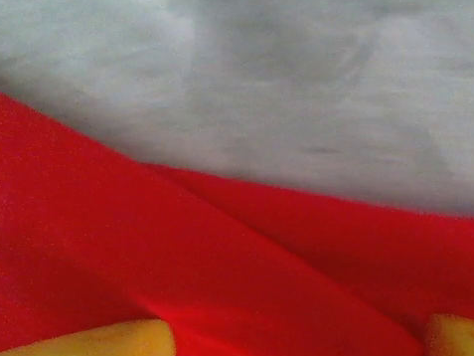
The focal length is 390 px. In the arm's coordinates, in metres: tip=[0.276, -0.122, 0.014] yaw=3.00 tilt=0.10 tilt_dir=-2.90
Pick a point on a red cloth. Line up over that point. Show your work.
Red cloth: pixel (261, 278)
Where the gripper would land: (290, 335)
Error right in the image ≈ -0.007 m
Error up in the image ≈ 0.020 m
Image right, in the arm's axes = (cos(yaw), sin(yaw)) = (cos(3.00), sin(3.00)) = (-0.990, 0.141)
Image up, in the arm's axes = (-sin(yaw), cos(yaw)) = (-0.141, -0.990)
Move = error right × image right + error up × image up = -0.007 × (-0.990, 0.141) + 0.020 × (-0.141, -0.990) = (0.004, -0.021) m
Goal = tip + move = (0.276, -0.122) + (0.004, -0.021) = (0.280, -0.143) m
Length of the move = √(0.004² + (-0.021)²) = 0.021 m
Lined up before moving (within 0.02 m)? 0.021 ≥ 0.02, so no
